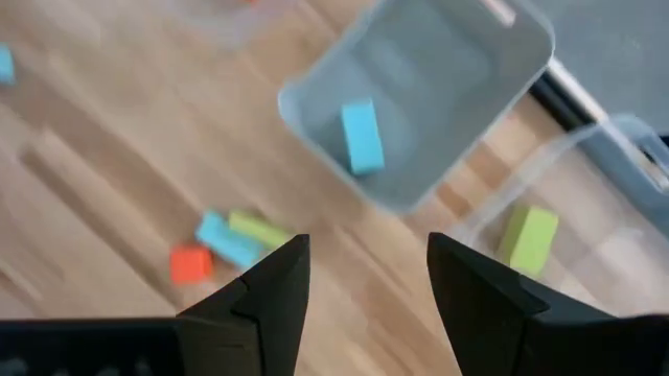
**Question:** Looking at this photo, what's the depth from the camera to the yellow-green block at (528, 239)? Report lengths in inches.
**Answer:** 12 in.

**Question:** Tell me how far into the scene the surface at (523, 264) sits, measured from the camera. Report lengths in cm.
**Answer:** 31 cm.

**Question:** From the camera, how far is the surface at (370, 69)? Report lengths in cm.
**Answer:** 34 cm.

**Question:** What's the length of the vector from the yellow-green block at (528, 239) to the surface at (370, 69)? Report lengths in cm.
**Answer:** 22 cm.

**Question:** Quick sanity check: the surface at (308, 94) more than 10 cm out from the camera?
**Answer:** Yes.

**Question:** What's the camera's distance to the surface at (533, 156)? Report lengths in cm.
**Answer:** 35 cm.

